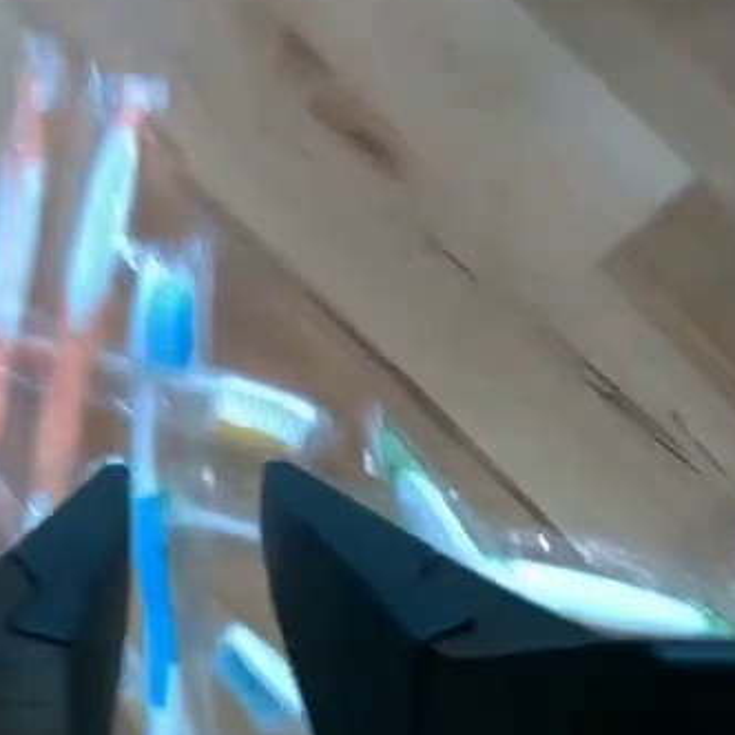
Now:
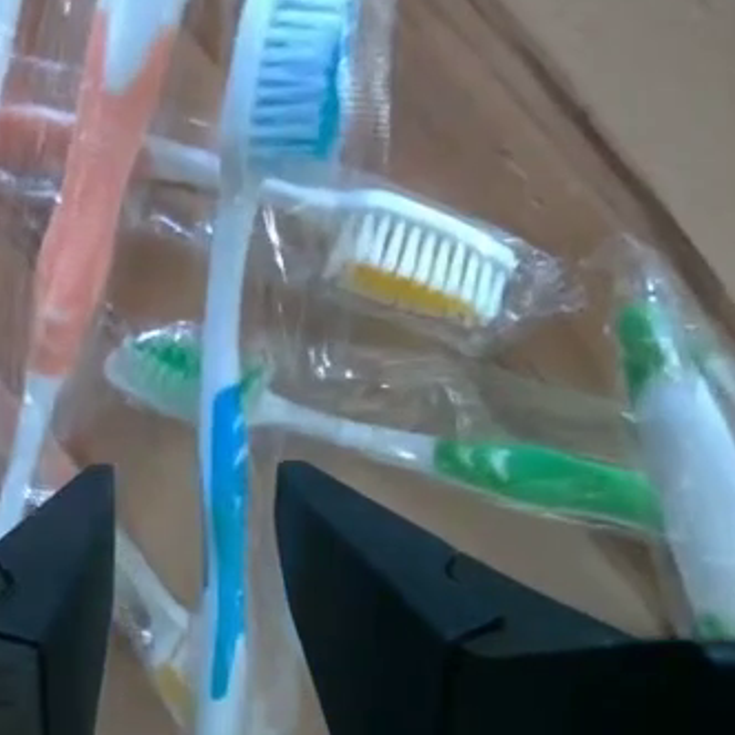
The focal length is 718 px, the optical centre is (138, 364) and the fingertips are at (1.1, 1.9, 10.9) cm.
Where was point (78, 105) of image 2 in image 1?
[56, 336]
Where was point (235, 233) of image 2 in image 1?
[146, 404]
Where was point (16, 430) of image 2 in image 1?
[24, 529]
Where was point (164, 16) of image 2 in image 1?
[101, 286]
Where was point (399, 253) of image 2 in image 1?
[245, 414]
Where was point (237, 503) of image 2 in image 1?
[161, 575]
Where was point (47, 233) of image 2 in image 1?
[41, 409]
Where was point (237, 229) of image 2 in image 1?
[141, 402]
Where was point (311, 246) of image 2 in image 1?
[191, 411]
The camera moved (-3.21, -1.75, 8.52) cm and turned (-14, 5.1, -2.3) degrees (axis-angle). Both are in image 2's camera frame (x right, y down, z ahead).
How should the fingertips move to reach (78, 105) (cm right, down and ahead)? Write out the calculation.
Same point in image 1: (56, 336)
Lens distortion: small
Corrected for the turn = (56, 336) rotated by (14, -5.1, 2.3) degrees = (-10, 148)
Shift in x = -10 - 78 = -88 px
Pixels from centre = -10 - 138 = -148 px
Depth = (focal length × move right - pixels from centre × move ahead) / shift = (718 × (-3.21) - (-148) × 8.52) / (-88) = (-2304.78 - (-1260.96)) / (-88) = -1043.82 / (-88) = 11.9 cm
Right of the camera = (x - centre x) × depth / focal length = (78 - 138) × 11.9 / 718 = -1.0 cm
Down from the camera = (y - centre y) × depth / focal length = (105 - 364) × 11.9 / 718 = -4.3 cm
From the fingertips = (right, down, depth) - fingertips = (-1.0, -4.3, 11.9) - (1.1, 1.9, 10.9) = (-2.1, -6.2, 1.0) cm
Is that point where the fingertips would close? no
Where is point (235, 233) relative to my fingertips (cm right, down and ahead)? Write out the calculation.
Same point in image 1: (146, 404)
Lens distortion: small
Corrected for the turn = (146, 404) rotated by (14, -5.1, 2.3) degrees = (83, 226)
Shift in x = 83 - 235 = -152 px
Pixels from centre = 83 - 138 = -55 px
Depth = (focal length × move right - pixels from centre × move ahead) / shift = (718 × (-3.21) - (-55) × 8.52) / (-152) = (-2304.78 - (-468.6)) / (-152) = -1836.18 / (-152) = 12.1 cm
Right of the camera = (x - centre x) × depth / focal length = (235 - 138) × 12.1 / 718 = 1.6 cm
Down from the camera = (y - centre y) × depth / focal length = (233 - 364) × 12.1 / 718 = -2.2 cm
From the fingertips = (right, down, depth) - fingertips = (1.6, -2.2, 12.1) - (1.1, 1.9, 10.9) = (0.5, -4.1, 1.2) cm
Is that point where the fingertips would close? no
